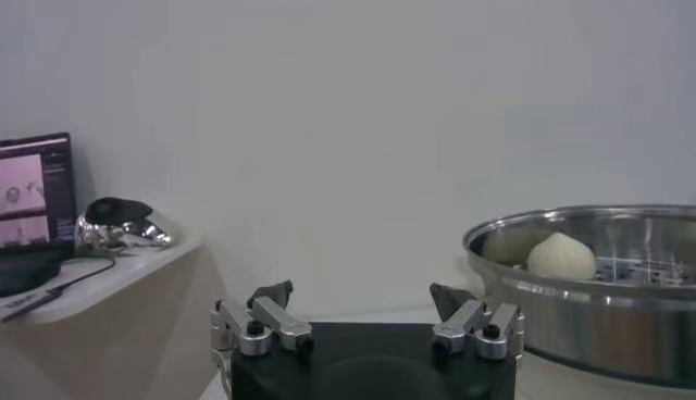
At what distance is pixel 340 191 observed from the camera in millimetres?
720

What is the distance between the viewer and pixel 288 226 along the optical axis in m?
0.739

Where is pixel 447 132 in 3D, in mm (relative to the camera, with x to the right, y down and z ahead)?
(188, -133, 688)

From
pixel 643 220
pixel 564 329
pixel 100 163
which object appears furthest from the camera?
pixel 100 163

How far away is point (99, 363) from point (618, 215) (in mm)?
1072

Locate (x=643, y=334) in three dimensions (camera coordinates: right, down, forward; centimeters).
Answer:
(20.9, 9.5, 25.3)

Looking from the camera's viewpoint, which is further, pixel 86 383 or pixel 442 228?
pixel 86 383

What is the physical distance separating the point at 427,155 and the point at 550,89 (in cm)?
25.6

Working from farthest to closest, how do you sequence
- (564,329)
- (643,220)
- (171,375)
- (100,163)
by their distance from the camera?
1. (171,375)
2. (100,163)
3. (643,220)
4. (564,329)

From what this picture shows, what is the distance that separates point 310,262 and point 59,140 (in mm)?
576

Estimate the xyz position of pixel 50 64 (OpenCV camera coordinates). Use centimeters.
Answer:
(-62.4, -28.5, 73.9)

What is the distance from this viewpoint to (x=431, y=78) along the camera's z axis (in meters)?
0.677

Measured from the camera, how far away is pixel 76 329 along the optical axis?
0.823 meters

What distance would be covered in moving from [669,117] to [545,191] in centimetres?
25.0

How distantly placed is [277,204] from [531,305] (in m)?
0.535

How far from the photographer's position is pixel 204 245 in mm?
761

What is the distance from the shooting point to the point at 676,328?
24.4 cm

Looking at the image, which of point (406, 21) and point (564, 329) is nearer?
point (564, 329)

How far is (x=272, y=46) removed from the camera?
692 millimetres

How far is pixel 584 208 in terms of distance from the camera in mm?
477

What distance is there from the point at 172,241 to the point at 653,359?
71.5 centimetres

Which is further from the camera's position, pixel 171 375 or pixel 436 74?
pixel 171 375

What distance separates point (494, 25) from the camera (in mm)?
654
